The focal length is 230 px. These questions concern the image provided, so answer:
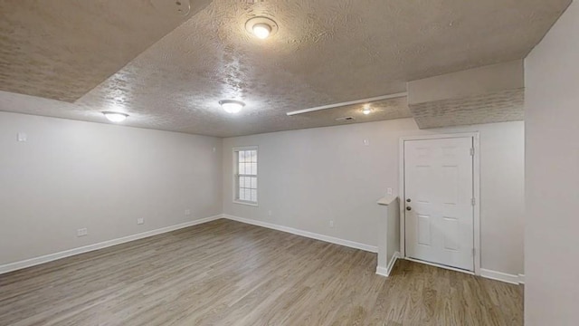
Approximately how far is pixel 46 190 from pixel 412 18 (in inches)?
213

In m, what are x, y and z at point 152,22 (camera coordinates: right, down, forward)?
(-0.65, -0.67, 1.08)

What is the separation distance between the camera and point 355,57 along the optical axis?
1.74m

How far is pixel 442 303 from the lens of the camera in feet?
8.58

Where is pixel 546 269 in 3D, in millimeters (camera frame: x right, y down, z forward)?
(1637, 676, 1449)

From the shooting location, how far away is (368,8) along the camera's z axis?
1.18 metres

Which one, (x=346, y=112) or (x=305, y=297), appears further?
(x=346, y=112)

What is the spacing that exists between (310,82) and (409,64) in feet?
2.86

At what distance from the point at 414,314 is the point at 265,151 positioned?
169 inches

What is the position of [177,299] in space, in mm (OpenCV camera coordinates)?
(-1312, 1599, 2676)

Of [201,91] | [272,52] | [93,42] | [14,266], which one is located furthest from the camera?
[14,266]

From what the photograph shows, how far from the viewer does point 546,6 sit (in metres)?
1.18

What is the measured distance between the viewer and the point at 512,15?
1.26 metres

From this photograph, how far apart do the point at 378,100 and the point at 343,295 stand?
2421 millimetres

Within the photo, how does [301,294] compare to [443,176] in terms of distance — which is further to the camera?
[443,176]

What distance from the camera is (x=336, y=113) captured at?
11.7 feet

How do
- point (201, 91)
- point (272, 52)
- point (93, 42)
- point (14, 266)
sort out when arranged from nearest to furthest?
point (93, 42)
point (272, 52)
point (201, 91)
point (14, 266)

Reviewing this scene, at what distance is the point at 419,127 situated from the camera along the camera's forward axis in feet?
11.9

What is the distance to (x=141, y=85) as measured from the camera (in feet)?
7.63

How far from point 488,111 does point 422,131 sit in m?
1.11

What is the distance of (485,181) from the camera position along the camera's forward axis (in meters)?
3.28

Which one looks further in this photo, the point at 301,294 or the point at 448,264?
the point at 448,264

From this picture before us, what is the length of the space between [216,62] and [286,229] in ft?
14.1
